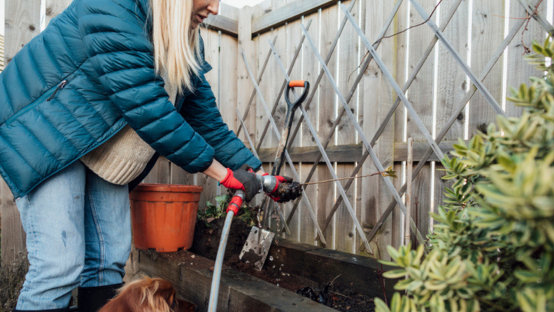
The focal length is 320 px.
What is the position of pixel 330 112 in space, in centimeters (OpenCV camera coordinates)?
(37, -31, 225)

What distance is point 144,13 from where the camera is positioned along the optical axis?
124 centimetres

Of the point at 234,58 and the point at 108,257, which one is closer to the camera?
the point at 108,257

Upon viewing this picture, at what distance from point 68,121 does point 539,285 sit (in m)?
1.38

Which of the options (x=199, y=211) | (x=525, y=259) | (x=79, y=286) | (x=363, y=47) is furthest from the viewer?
(x=199, y=211)

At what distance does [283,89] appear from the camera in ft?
8.16

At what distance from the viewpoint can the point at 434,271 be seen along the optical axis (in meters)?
0.56

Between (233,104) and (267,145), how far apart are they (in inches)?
21.3

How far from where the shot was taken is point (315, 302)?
1177 millimetres

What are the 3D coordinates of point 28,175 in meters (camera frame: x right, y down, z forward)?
(-0.87, 0.07, 1.12)

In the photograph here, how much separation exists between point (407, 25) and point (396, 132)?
61cm

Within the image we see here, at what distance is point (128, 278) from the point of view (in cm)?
217

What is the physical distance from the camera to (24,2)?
1.99 metres

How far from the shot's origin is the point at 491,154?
0.60m

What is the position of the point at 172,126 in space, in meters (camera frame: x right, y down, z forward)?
(-0.39, -0.11, 1.19)

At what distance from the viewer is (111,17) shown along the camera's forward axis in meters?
1.12

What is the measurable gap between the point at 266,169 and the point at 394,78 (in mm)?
1269

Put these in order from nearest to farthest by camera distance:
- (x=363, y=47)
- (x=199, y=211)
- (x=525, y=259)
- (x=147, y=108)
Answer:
(x=525, y=259) < (x=147, y=108) < (x=363, y=47) < (x=199, y=211)

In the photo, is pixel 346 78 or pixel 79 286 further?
pixel 346 78

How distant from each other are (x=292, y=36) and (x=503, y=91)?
1510 mm

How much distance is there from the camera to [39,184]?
116cm

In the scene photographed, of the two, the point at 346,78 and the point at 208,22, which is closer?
the point at 346,78

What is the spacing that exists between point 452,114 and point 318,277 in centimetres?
109
